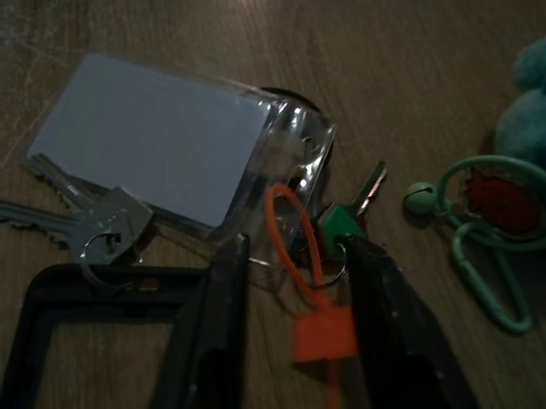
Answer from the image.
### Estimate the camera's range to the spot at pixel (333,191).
~14.4 cm

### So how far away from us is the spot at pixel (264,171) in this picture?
~13.7 cm

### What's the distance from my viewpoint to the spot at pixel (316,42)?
~18.2 cm

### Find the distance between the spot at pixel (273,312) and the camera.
~12.3 cm

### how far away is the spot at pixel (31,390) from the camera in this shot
~10.7 cm

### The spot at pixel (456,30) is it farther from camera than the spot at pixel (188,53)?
Yes

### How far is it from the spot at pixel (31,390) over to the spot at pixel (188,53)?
~14.9 cm

